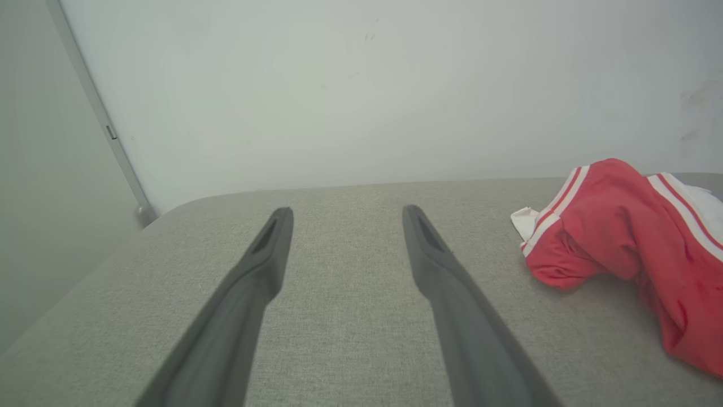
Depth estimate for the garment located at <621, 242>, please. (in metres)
Looks like 0.207 metres.
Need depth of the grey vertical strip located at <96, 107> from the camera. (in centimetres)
Looks like 64.0 centimetres.
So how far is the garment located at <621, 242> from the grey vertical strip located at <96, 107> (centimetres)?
98.2 centimetres or so.
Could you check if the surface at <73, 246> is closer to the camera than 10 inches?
No
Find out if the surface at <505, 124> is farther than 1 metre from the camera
No
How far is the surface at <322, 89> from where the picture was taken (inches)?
Approximately 24.5 inches.
